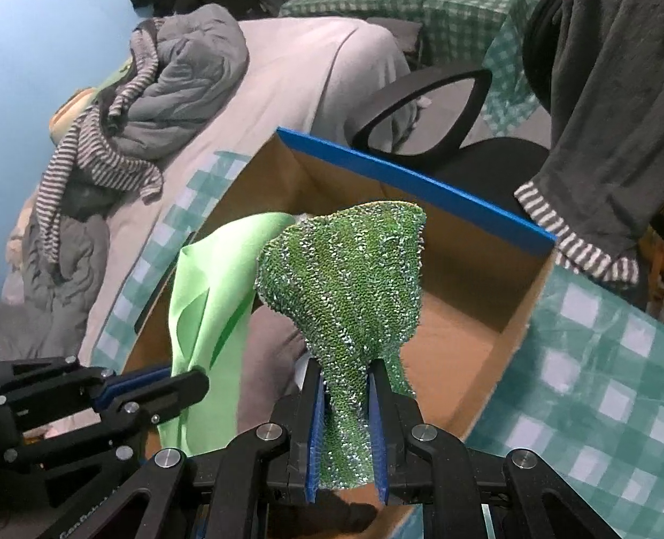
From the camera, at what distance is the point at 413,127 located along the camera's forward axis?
3.958ft

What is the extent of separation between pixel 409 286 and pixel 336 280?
0.026 metres

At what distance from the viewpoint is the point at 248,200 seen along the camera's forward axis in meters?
0.266

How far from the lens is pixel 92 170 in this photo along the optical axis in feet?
2.615

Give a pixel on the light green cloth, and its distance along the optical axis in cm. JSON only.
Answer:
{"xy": [208, 305], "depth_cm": 15.8}

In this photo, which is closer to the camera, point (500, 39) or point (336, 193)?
point (336, 193)

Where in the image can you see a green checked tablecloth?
(625, 396)

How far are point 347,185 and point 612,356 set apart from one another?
0.900 feet

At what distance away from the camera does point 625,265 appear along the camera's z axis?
14.15 inches

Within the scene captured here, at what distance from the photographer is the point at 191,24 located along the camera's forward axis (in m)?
0.892

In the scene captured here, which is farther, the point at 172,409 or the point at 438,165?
the point at 438,165

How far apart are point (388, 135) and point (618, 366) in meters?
1.079

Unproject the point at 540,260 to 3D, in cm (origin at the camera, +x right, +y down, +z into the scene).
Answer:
(12.4, -0.7, 16.9)

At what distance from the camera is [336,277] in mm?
104

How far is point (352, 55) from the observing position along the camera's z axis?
0.845 m

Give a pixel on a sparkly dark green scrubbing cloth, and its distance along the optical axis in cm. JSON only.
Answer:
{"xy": [352, 294], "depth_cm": 10.3}

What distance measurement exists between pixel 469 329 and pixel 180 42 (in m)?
1.071

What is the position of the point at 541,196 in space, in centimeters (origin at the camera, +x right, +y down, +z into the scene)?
(35.1, -12.9, 46.7)

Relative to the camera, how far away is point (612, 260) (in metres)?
0.371

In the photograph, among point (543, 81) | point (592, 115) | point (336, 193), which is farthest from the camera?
point (543, 81)
